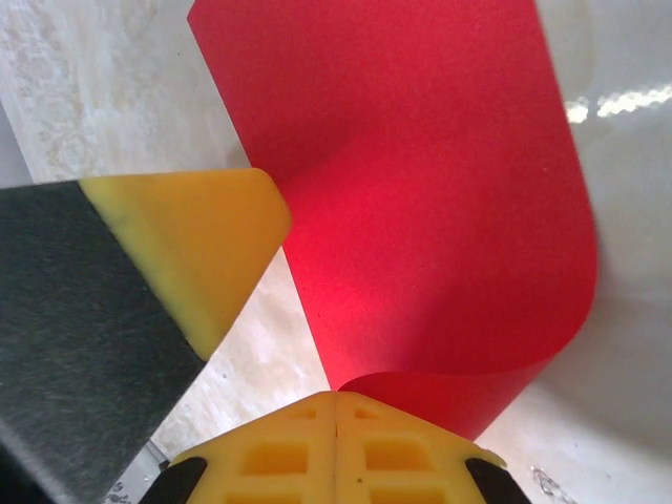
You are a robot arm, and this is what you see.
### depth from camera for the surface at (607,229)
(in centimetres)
7.0 centimetres.

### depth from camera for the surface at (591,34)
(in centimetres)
6.3 centimetres.

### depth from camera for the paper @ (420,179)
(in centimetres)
9.2 centimetres.

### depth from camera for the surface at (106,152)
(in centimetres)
25.1 centimetres.

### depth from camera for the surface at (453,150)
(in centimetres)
8.5 centimetres.

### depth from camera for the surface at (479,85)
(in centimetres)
7.7 centimetres.

